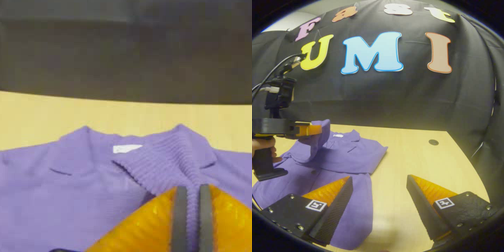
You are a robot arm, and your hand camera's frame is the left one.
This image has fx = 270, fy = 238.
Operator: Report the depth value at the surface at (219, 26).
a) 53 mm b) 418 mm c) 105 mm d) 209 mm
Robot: b
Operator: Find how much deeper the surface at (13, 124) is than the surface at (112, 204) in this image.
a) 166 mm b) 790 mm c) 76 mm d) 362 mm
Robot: a
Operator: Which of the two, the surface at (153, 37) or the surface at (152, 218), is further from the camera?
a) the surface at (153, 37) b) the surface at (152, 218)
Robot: a
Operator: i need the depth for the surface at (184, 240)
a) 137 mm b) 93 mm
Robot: b
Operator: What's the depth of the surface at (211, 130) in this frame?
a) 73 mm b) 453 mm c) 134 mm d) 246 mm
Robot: b
